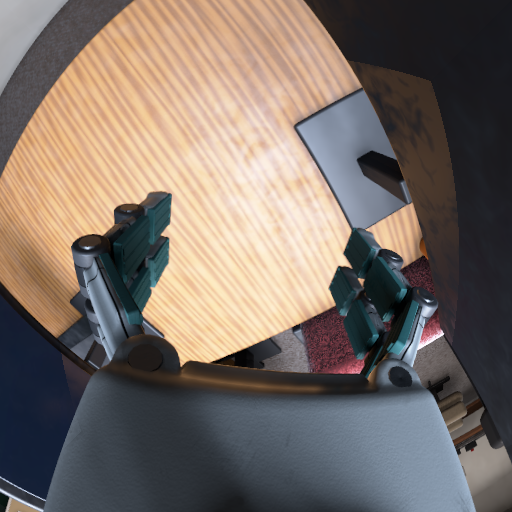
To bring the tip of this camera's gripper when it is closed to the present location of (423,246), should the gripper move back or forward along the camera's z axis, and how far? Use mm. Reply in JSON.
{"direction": "forward", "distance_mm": 364}

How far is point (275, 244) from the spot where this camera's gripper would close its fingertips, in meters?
0.393

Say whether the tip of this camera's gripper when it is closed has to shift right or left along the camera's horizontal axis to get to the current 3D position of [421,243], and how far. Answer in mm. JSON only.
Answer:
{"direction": "right", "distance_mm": 386}

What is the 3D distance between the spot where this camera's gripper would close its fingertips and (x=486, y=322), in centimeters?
27.8

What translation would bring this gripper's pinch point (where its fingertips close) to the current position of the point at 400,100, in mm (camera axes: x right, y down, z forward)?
(126, -133, 25)

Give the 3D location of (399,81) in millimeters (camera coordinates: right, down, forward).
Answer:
(117, -142, 154)

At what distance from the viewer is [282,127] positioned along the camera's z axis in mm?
418

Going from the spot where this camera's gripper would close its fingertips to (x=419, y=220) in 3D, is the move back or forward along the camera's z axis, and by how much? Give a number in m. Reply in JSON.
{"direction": "forward", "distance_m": 0.152}

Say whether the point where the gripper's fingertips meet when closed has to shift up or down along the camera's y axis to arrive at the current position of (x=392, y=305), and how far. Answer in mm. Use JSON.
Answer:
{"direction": "down", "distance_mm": 25}

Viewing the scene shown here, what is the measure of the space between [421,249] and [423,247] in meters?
0.012

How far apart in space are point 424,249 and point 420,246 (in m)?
0.018

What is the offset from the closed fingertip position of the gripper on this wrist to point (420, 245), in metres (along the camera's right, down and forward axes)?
(0.386, -0.022, 0.376)

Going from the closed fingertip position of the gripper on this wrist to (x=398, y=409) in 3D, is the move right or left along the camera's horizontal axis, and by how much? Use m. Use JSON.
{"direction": "right", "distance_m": 0.030}

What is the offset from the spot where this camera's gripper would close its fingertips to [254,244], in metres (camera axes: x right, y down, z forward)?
(-0.004, -0.021, 0.390)

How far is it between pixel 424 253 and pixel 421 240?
0.105 feet

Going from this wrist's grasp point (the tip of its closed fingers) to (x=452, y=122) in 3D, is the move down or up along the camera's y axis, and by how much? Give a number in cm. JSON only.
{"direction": "up", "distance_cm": 9.0}

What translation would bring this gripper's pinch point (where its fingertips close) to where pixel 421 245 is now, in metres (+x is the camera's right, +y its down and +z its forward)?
(0.386, -0.021, 0.372)

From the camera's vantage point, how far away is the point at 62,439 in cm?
31.4

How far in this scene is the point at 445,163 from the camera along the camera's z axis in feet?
0.548

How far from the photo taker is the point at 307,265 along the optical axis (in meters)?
0.567
